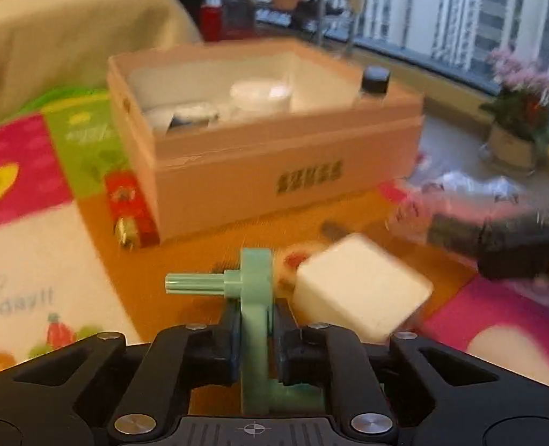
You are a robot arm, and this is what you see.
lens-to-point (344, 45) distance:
2.3 metres
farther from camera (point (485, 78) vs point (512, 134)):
point (485, 78)
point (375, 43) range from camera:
2.3 metres
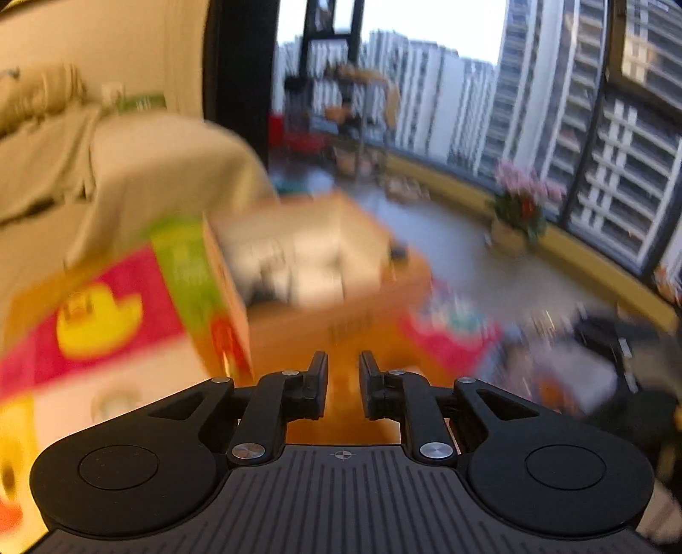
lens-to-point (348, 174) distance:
2.3 metres
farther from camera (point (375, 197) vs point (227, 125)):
point (375, 197)
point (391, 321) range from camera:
0.3 metres
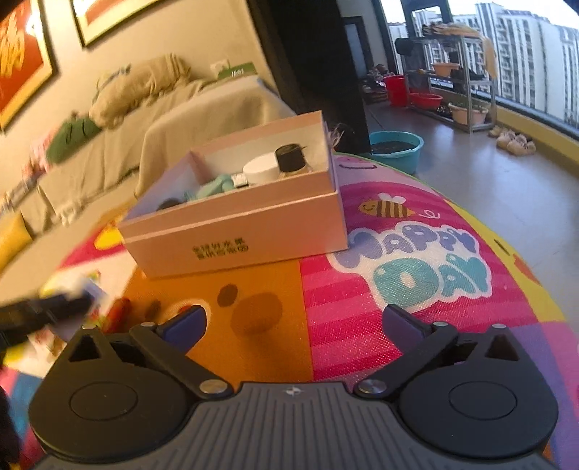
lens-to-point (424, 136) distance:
1.7 metres
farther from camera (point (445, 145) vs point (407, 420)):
point (445, 145)
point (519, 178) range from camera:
1.1 metres
